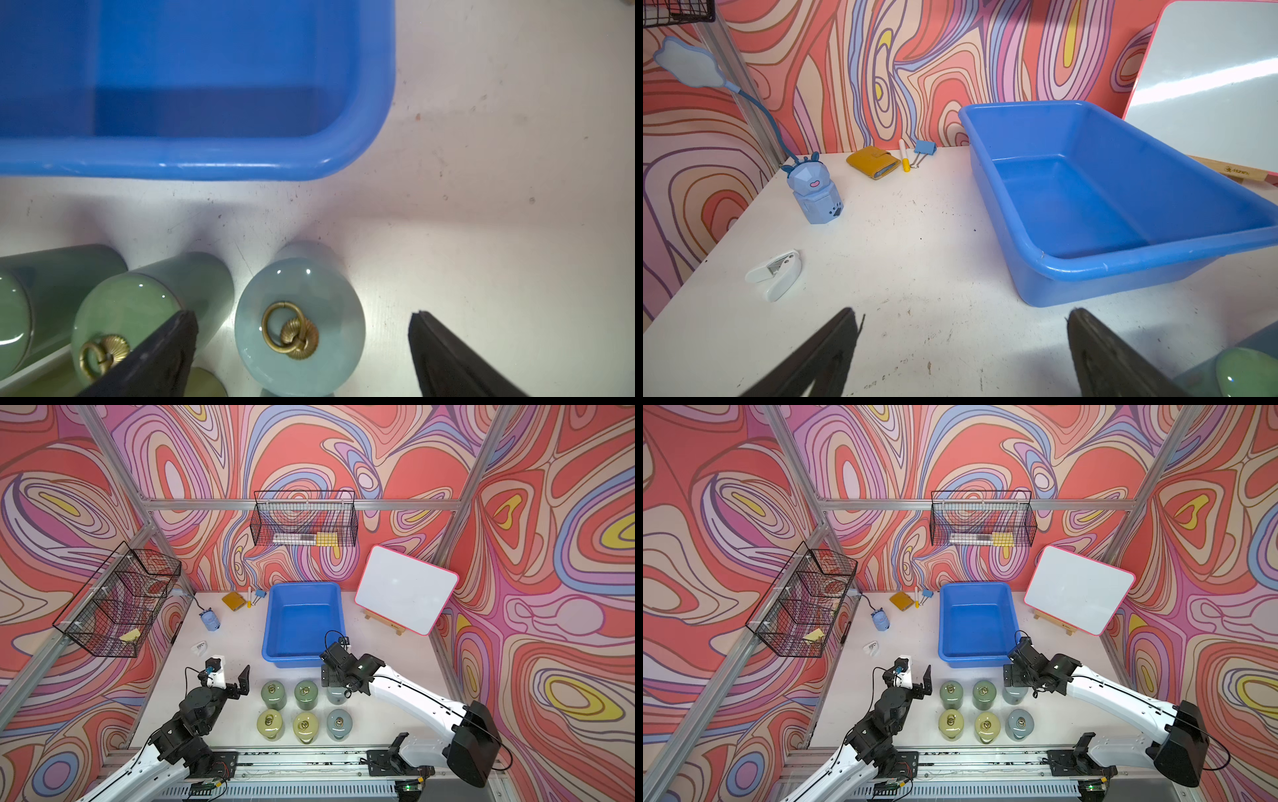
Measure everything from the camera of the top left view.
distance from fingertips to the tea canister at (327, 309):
4 cm
